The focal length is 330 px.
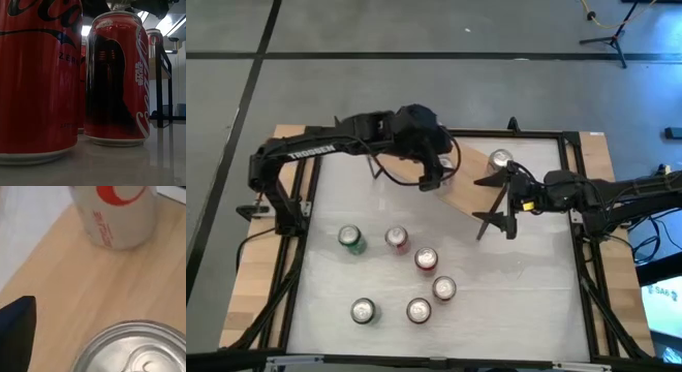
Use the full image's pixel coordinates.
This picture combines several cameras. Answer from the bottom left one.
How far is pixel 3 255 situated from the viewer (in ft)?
1.592

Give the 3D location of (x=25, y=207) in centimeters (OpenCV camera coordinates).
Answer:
(-10.7, -11.3, 51.3)

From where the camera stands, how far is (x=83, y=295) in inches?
10.83

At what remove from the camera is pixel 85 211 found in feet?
0.779

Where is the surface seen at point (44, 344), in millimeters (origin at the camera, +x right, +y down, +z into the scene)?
(-39, 51, 265)

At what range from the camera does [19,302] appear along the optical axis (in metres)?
0.102

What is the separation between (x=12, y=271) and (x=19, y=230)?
0.070m

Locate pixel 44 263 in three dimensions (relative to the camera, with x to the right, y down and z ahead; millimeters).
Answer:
(-44, -14, 294)

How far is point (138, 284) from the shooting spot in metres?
0.271

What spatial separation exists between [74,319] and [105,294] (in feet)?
0.106

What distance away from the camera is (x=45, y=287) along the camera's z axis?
0.284m

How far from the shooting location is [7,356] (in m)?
0.085

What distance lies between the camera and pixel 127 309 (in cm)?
26.4

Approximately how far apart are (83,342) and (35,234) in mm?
271

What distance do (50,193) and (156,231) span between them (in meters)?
0.277

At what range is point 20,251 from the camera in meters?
0.483

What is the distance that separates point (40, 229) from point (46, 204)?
0.145 feet
